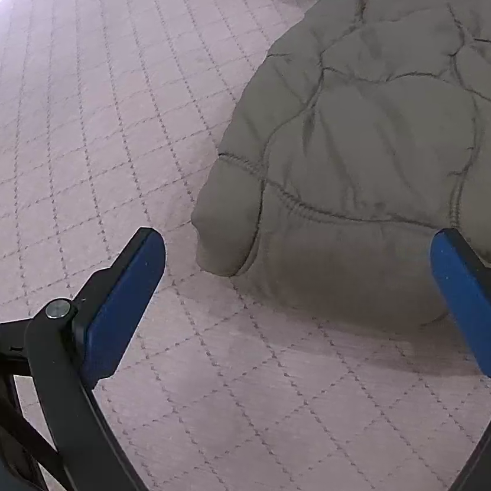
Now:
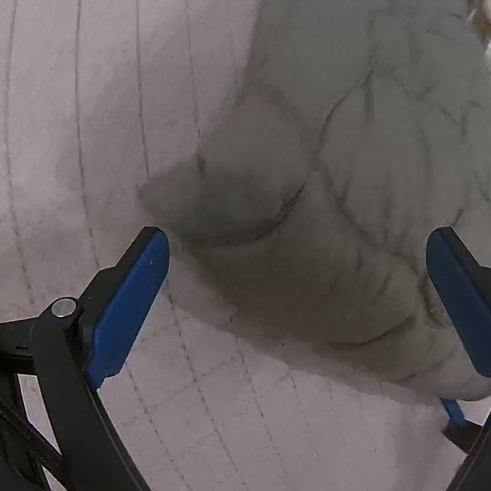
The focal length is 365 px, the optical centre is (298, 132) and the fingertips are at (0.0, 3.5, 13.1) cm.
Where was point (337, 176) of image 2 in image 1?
[286, 183]
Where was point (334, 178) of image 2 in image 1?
[284, 186]
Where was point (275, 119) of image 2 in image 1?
[229, 169]
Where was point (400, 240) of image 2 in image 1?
[380, 208]
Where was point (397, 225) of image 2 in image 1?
[369, 198]
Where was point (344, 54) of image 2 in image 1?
[284, 97]
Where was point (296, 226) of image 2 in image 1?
[271, 233]
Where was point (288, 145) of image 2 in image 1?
[236, 183]
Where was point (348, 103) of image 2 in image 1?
[289, 128]
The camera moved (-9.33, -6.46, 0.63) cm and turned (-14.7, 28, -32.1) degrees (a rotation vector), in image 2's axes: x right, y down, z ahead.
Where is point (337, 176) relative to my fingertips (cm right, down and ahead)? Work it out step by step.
Match in image 1: (286, 183)
Lens distortion: small
Corrected for the turn = (286, 183) rotated by (14.7, -28, 32.1) degrees = (95, 20)
Disparity in x = 95 - 337 = -242 px
Pixels from centre = 95 - 298 = -203 px
Depth = (focal length * move right - pixels from centre * move ahead) / disparity = (365 * (-9.33) - (-203) * 0.63) / (-242) = (-3405.45 - (-127.89)) / (-242) = -3277.56 / (-242) = 13.5 cm
Right of the camera = (x - centre x) * depth / focal length = (337 - 298) * 13.5 / 365 = 1.4 cm
Down from the camera = (y - centre y) * depth / focal length = (176 - 132) * 13.5 / 365 = 1.6 cm
Offset = (right, down, depth) - fingertips = (1.4, 1.6, 13.5) - (0.0, 3.5, 13.1) = (1.4, -1.9, 0.4) cm
Is that point where the fingertips would close? maybe
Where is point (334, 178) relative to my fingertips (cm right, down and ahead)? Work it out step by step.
Match in image 1: (284, 186)
Lens distortion: small
Corrected for the turn = (284, 186) rotated by (14.7, -28, 32.1) degrees = (91, 22)
Disparity in x = 91 - 334 = -243 px
Pixels from centre = 91 - 298 = -207 px
Depth = (focal length * move right - pixels from centre * move ahead) / disparity = (365 * (-9.33) - (-207) * 0.63) / (-243) = (-3405.45 - (-130.41)) / (-243) = -3275.04 / (-243) = 13.5 cm
Right of the camera = (x - centre x) * depth / focal length = (334 - 298) * 13.5 / 365 = 1.3 cm
Down from the camera = (y - centre y) * depth / focal length = (178 - 132) * 13.5 / 365 = 1.7 cm
Offset = (right, down, depth) - fingertips = (1.3, 1.7, 13.5) - (0.0, 3.5, 13.1) = (1.3, -1.8, 0.4) cm
Is that point where the fingertips would close? maybe
